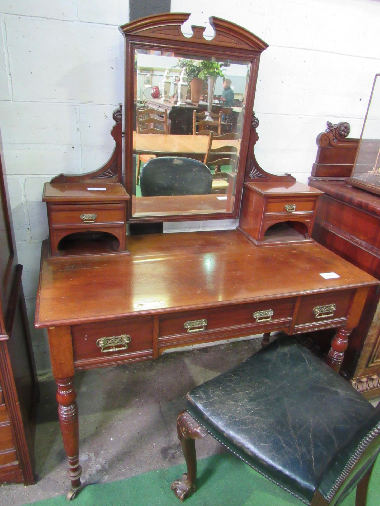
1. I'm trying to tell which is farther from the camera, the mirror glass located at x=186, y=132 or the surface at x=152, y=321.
The mirror glass located at x=186, y=132
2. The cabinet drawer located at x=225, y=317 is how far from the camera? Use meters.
About 1.609 m
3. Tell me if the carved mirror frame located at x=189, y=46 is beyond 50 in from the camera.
Yes
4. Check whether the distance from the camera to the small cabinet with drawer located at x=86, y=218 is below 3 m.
Yes
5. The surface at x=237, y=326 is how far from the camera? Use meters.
About 1.639 m
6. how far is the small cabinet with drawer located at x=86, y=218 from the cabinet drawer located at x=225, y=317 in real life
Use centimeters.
About 58.5 cm
